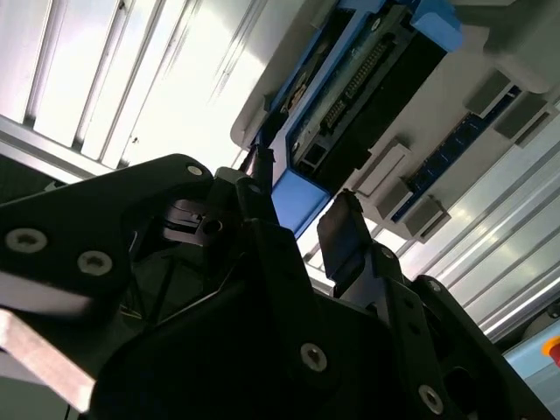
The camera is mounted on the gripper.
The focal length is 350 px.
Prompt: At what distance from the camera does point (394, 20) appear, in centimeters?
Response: 11.8 cm

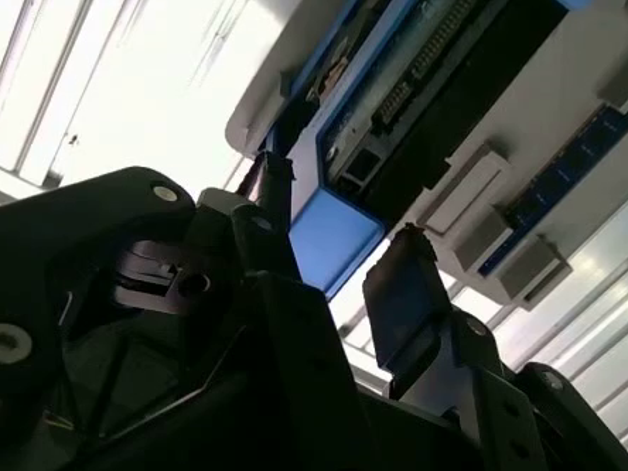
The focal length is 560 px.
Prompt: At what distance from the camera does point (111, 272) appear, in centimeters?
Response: 9.9 cm

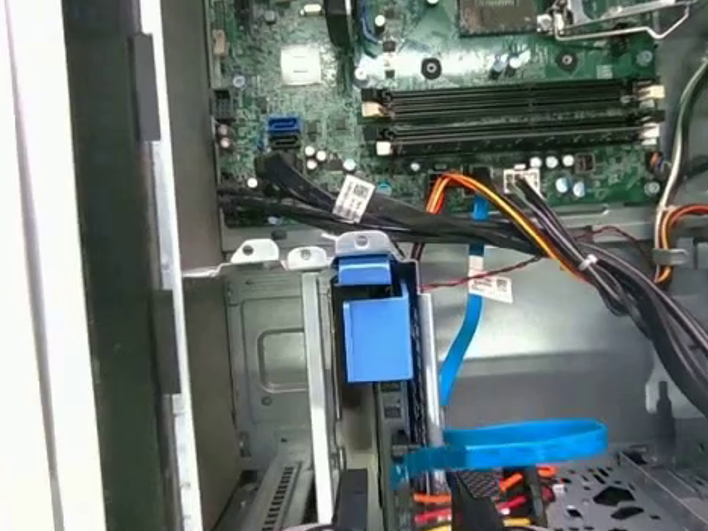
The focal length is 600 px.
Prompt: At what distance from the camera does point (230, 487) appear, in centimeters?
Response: 31.1 cm

